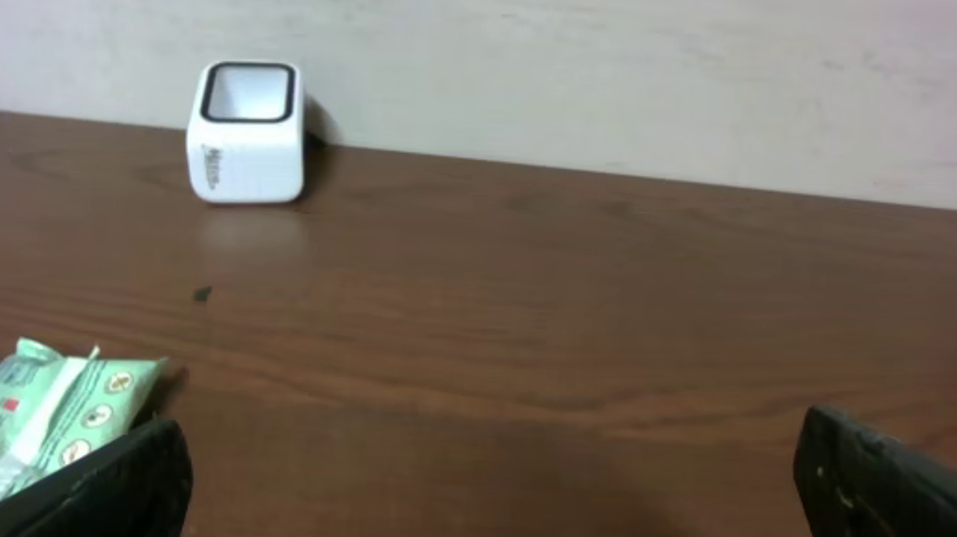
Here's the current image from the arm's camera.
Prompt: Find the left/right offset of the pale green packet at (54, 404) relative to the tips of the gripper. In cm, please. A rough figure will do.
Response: Left by 19 cm

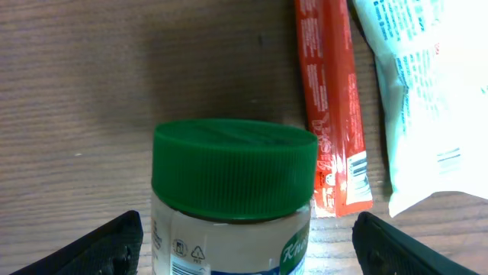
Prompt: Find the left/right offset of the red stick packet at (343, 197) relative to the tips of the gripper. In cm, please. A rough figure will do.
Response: Right by 5 cm

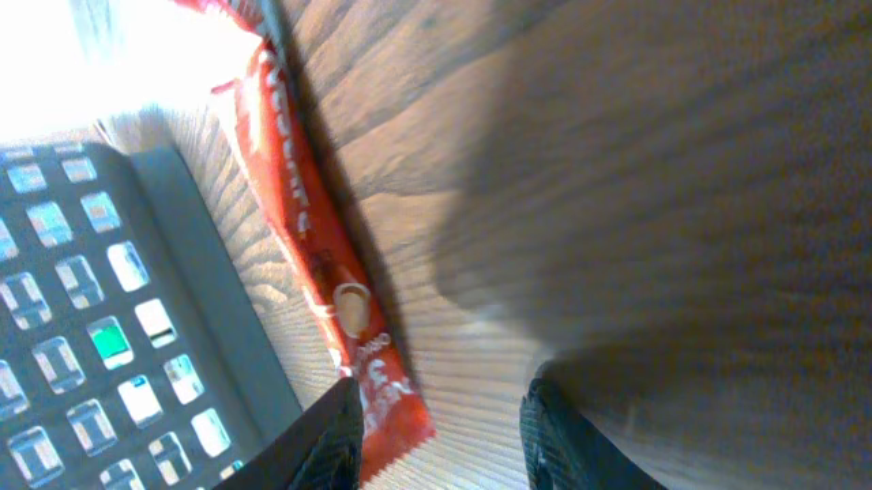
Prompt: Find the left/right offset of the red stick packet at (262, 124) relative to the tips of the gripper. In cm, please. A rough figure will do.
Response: Left by 5 cm

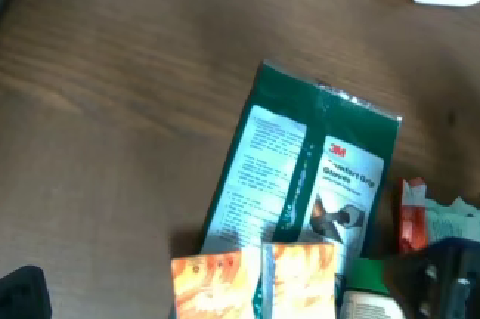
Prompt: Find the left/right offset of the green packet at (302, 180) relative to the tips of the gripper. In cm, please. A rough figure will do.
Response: Right by 4 cm

